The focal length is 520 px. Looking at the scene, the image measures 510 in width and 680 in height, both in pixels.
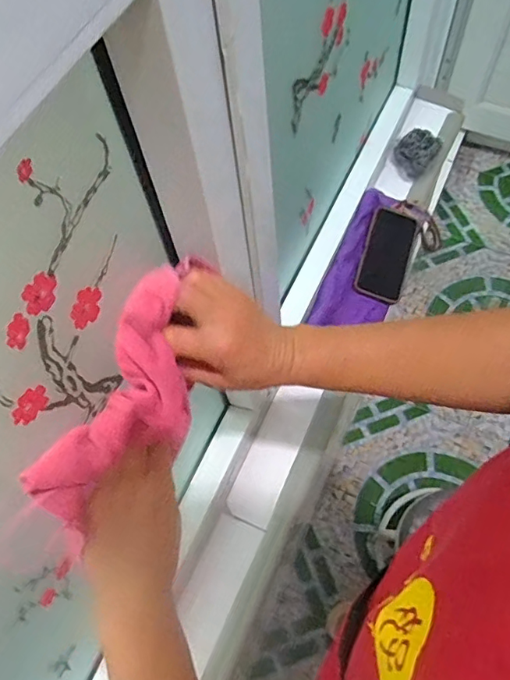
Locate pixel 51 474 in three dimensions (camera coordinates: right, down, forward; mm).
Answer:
(-130, 86, 332)

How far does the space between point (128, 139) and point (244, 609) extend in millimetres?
1230

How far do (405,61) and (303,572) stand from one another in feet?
5.270

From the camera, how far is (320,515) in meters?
1.343

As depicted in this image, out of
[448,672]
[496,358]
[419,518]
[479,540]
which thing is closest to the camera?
[448,672]

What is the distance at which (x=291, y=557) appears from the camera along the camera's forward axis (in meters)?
1.283

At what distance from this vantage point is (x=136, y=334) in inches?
14.62

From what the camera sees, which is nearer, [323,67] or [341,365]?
[341,365]

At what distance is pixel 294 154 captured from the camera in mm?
616

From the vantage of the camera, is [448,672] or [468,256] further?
[468,256]

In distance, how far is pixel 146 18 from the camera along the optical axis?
248 mm

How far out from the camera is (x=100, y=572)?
0.359 m

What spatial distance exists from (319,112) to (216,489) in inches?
20.15

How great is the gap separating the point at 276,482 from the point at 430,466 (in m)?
0.805

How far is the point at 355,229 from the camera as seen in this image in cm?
87.0

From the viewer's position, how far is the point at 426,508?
1.130 meters

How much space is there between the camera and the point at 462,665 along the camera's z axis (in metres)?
0.229

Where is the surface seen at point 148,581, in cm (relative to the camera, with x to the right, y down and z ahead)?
(-7.5, 17.1, 36.6)

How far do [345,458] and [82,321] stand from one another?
3.887 feet

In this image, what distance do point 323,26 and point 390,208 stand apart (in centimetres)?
39.9

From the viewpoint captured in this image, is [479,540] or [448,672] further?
[479,540]

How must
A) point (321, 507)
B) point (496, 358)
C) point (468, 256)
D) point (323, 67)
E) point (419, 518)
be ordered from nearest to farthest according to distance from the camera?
point (496, 358)
point (323, 67)
point (419, 518)
point (321, 507)
point (468, 256)

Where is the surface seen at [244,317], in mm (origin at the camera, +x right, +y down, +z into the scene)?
(-9, -18, 426)
